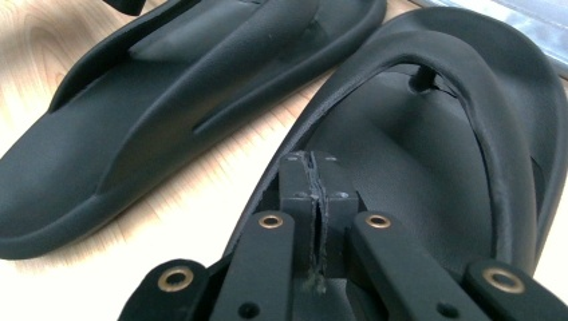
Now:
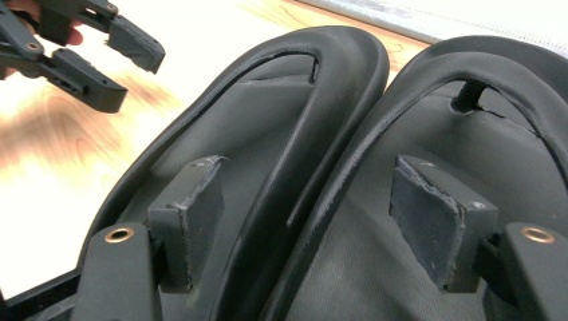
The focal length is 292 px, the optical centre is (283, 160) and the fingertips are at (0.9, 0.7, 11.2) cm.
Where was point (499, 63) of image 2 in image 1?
[450, 46]
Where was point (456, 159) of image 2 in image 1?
[406, 141]
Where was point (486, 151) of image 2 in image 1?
[437, 133]
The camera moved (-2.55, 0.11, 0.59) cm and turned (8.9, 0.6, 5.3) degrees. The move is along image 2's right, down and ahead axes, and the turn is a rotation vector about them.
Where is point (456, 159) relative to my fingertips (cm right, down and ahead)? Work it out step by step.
Match in image 1: (406, 141)
Lens distortion: small
Without the rotation = (406, 141) rotated by (-8.9, -0.6, -5.3) degrees = (402, 175)
Parallax in x = 402 − 456 = -54 px
Pixels from centre = 402 − 283 = 119 px
Depth = (focal length × move right − pixels from centre × move ahead) / parallax = (292 × (-2.55) − 119 × 0.59) / (-54) = (-744.6 − 70.21) / (-54) = -814.81 / (-54) = 15.1 cm
Right of the camera = (x − centre x) × depth / focal length = (456 − 283) × 15.1 / 292 = 8.9 cm
Down from the camera = (y − centre y) × depth / focal length = (159 − 160) × 15.1 / 292 = -0.1 cm
From the fingertips = (right, down, depth) − fingertips = (8.9, -0.1, 15.1) − (0.9, 0.7, 11.2) = (8.0, -0.8, 3.9) cm
Would the fingertips close on that exact spot? no
